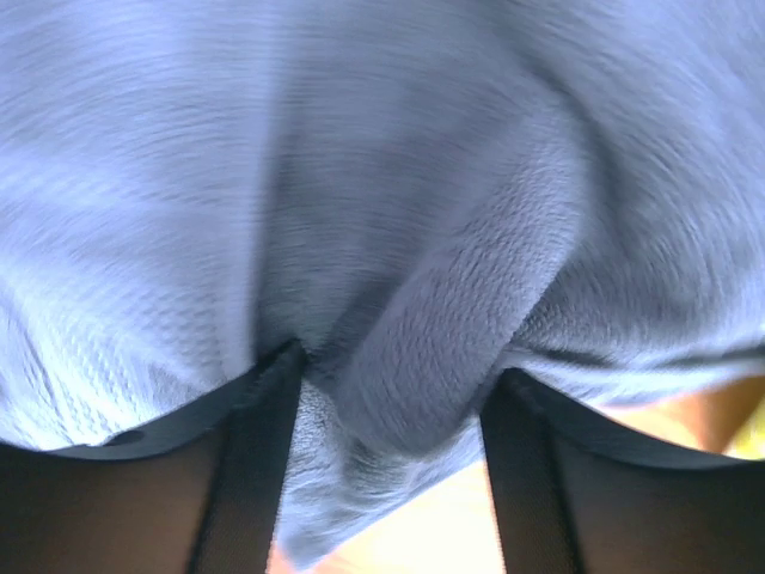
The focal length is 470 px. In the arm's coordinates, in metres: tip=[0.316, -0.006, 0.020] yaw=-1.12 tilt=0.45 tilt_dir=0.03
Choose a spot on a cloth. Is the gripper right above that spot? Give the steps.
Cloth: pixel (445, 191)
Spot straight below the gripper: (387, 354)
Error right in the picture: about 0.014 m
Error up in the picture: about 0.054 m
Picture right, in the arm's axes = (cos(yaw), sin(yaw)) = (cos(-1.12), sin(-1.12)) = (0.436, -0.900)
Picture up, in the arm's axes = (-sin(yaw), cos(yaw)) = (0.900, 0.436)
Move = error right * picture right + error up * picture up = 0.014 * (0.436, -0.900) + 0.054 * (0.900, 0.436) = (0.055, 0.011) m
New position = tip + move = (0.316, -0.006) + (0.055, 0.011) = (0.371, 0.005) m
Distance to move = sqrt(0.055^2 + 0.011^2) = 0.056 m
Lined up (within 0.02 m)? 0.056 >= 0.02, so no
